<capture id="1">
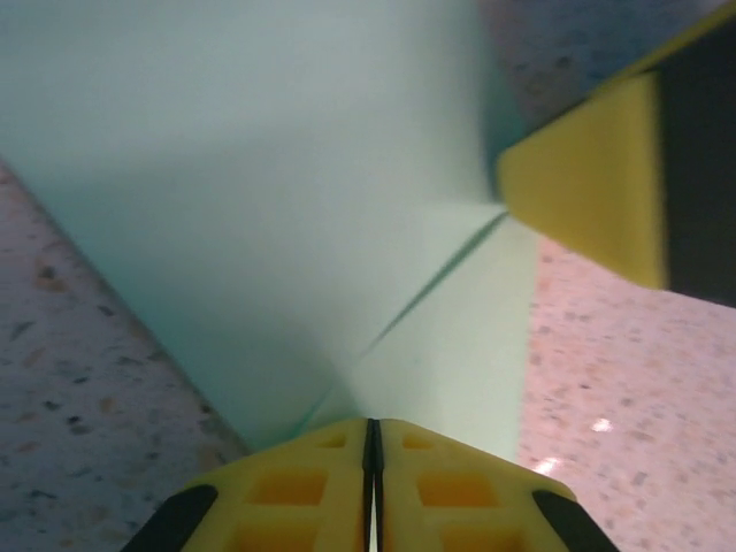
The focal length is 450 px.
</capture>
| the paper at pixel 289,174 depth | 87 mm |
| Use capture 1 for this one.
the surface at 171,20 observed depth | 76 mm |
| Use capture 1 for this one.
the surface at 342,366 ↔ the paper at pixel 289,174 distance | 41 mm |
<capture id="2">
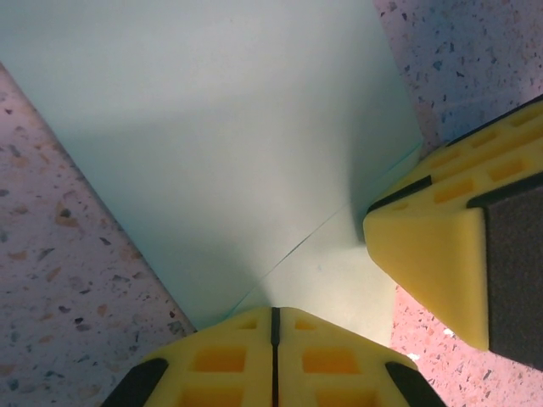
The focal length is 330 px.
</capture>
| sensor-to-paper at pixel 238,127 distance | 88 mm |
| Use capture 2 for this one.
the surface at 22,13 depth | 67 mm |
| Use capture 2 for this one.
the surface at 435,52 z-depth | 116 mm |
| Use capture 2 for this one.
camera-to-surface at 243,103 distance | 88 mm |
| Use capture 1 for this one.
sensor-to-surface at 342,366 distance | 96 mm |
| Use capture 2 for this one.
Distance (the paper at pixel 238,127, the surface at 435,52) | 80 mm |
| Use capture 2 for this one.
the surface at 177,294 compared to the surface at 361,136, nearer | The surface at 177,294 |
